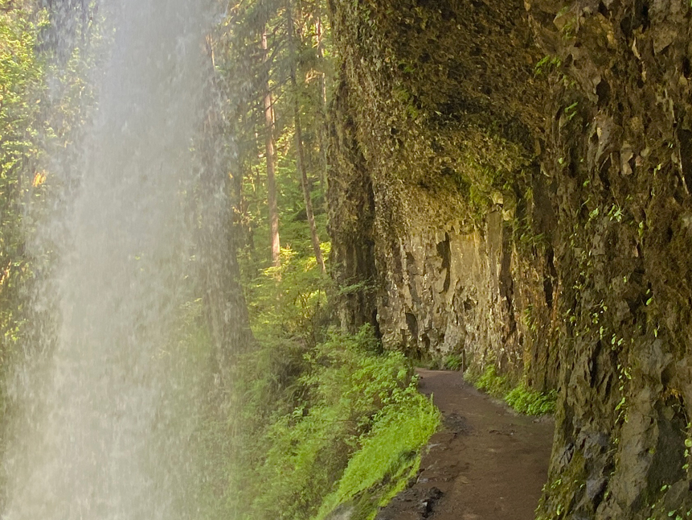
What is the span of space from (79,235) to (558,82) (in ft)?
47.4

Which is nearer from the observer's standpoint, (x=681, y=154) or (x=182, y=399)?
(x=681, y=154)

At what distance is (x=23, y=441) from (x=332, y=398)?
8.23 m

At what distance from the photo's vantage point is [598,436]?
18.9 ft

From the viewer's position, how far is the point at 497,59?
9.44 metres

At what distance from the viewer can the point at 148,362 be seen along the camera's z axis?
668 inches

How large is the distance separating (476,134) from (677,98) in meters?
7.17

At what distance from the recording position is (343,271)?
19.3 metres

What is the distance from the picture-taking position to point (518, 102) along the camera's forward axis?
997 cm

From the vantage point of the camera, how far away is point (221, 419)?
16315 mm

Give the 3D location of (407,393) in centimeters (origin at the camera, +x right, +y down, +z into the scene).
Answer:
(107, 226, 1272)

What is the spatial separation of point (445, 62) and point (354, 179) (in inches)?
307

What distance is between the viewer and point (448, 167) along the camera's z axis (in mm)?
13344

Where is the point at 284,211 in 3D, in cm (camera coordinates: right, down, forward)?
(-186, -148, 2508)

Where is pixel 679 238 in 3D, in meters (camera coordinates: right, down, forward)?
(2.10, -0.13, 4.63)

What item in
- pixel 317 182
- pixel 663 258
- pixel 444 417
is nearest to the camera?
pixel 663 258

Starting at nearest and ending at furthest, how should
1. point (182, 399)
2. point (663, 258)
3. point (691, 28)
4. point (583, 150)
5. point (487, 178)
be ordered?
1. point (691, 28)
2. point (663, 258)
3. point (583, 150)
4. point (487, 178)
5. point (182, 399)

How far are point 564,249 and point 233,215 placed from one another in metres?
12.3

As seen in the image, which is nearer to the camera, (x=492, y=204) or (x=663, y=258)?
(x=663, y=258)

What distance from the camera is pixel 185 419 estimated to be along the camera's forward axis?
1633 cm

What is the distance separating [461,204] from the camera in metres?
14.2

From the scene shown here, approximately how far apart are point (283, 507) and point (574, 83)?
941cm
